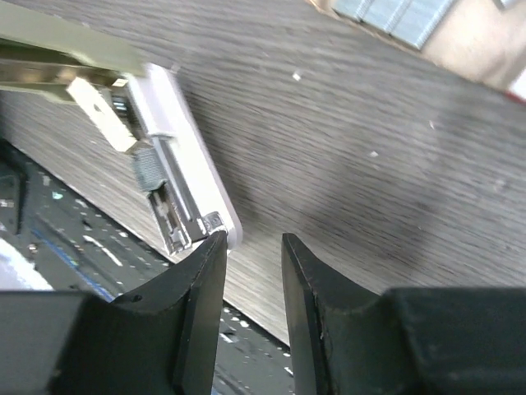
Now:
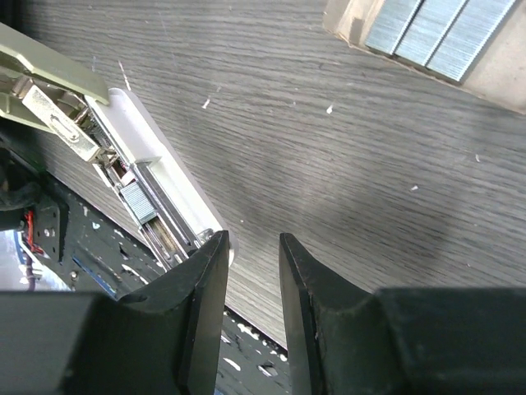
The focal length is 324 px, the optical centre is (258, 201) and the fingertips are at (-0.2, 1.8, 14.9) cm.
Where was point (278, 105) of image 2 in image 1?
[247, 71]
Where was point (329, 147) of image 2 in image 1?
[295, 114]
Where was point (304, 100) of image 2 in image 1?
[273, 67]
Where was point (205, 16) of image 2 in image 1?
out of view
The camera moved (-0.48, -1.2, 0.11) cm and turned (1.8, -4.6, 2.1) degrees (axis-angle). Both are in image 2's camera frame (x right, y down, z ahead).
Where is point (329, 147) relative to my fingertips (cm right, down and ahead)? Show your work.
In image 1: (295, 114)
Lens distortion: small
Without the rotation = (295, 114) rotated by (-1.8, 4.6, -2.1) degrees = (318, 122)
Shift in y = 122 - 147 = -25 px
Pixels from centre = 122 - 201 = -79 px
Depth = (focal length * move down - pixels from centre * move ahead) / shift = (324 * (-1.2) - (-79) * 0.11) / (-25) = (-388.8 - (-8.69)) / (-25) = -380.11 / (-25) = 15.2 cm
Right of the camera = (x - centre x) * depth / focal length = (329 - 258) * 15.2 / 324 = 3.3 cm
Down from the camera = (y - centre y) * depth / focal length = (147 - 201) * 15.2 / 324 = -2.5 cm
From the fingertips = (right, down, depth) - fingertips = (3.3, -2.5, 15.2) - (-0.2, 1.8, 14.9) = (3.5, -4.3, 0.3) cm
If I closed now, would that point be between the fingertips? no
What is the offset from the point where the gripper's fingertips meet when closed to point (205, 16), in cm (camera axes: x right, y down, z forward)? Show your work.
In image 1: out of view, so can't triangulate
Estimated depth ~ 18.1 cm
Right of the camera ~ -3.0 cm
Down from the camera ~ -10.5 cm
From the fingertips = (right, down, depth) - fingertips = (-3.0, -10.5, 18.1) - (-0.2, 1.8, 14.9) = (-2.8, -12.3, 3.2) cm
If I closed now, would that point be between the fingertips? no
